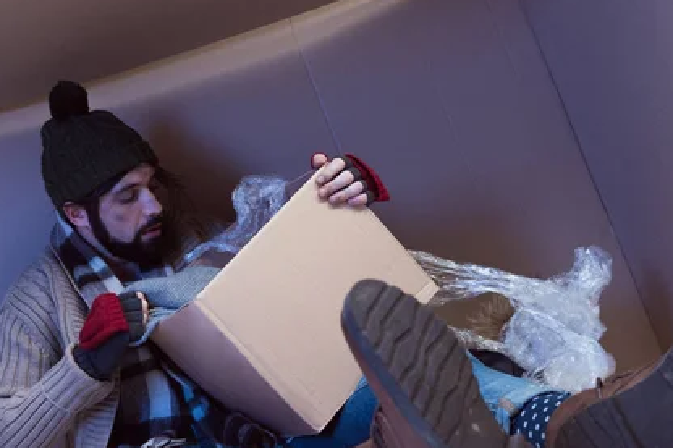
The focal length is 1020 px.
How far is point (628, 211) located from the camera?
1676 mm

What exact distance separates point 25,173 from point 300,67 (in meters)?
0.50

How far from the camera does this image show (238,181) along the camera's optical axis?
5.66 ft

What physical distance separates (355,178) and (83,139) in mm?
433

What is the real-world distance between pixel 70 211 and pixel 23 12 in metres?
0.31

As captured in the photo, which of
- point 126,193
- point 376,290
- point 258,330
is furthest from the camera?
point 126,193

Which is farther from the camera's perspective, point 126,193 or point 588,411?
point 126,193

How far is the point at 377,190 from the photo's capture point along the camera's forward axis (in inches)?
54.2

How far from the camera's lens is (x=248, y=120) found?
1.74 m

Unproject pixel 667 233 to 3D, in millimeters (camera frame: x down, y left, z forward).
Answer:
(15, -506, 1575)

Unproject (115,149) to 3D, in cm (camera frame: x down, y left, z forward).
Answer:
(-11, 32, 149)

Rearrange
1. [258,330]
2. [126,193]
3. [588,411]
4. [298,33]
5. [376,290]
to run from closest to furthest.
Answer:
[376,290] < [588,411] < [258,330] < [126,193] < [298,33]

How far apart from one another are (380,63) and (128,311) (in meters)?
0.73

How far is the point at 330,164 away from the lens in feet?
4.24

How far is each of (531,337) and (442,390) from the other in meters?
0.71

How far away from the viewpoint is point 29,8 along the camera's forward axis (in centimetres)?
136

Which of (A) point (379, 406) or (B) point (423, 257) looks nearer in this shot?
(A) point (379, 406)

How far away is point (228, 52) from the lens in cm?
175

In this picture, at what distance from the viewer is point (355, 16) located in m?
1.78

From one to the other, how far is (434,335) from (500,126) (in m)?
1.02

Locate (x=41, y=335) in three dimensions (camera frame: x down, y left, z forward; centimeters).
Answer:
(16, 42, 142)

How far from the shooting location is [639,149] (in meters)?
1.57

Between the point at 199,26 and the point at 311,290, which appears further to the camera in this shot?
the point at 199,26
